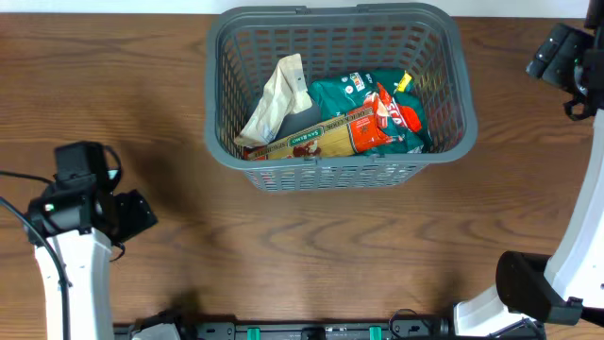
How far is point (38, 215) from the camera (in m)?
0.466
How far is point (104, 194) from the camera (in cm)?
50.8
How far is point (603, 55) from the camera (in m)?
0.360
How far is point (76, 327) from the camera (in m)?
0.414
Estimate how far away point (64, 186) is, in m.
0.533
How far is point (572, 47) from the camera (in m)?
0.501
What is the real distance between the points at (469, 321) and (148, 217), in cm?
51.8
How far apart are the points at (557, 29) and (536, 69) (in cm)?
5.0
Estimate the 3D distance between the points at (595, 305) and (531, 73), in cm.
29.1
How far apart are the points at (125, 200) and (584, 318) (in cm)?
61.8
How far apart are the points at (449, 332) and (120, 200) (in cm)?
56.5
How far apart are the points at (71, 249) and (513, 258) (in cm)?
48.1
